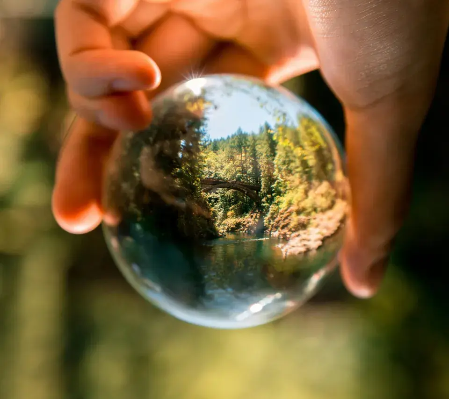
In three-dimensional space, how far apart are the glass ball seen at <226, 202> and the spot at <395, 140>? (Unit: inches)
I get 3.2 inches.
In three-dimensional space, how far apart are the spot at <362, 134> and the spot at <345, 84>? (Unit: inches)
I get 0.8 inches.
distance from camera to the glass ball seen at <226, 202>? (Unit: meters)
Roughly 0.205 meters.
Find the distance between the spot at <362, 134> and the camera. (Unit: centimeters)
Around 25.6 centimeters.
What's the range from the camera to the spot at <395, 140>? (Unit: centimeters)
About 25.0 centimeters from the camera.
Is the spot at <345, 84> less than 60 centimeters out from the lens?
Yep.
